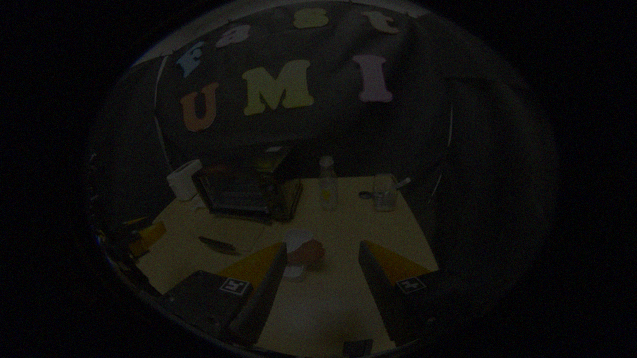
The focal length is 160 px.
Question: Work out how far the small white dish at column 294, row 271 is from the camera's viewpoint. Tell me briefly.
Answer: 30.1 cm.

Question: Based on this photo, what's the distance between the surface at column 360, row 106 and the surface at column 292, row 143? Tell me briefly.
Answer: It's about 37.2 cm.

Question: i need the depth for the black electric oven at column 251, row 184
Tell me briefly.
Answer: 59.7 cm.

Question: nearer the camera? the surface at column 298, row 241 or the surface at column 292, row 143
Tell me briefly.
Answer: The nearer one is the surface at column 298, row 241.

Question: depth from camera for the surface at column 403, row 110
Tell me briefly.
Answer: Close to 60.6 cm.

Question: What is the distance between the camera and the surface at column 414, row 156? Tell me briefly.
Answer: About 71.1 cm.

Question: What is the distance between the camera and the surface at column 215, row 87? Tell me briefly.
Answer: I'd estimate 56.1 cm.

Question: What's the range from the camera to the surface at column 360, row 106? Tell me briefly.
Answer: Maybe 62.3 cm.

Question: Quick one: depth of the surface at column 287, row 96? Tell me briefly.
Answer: Roughly 62.0 cm from the viewpoint.

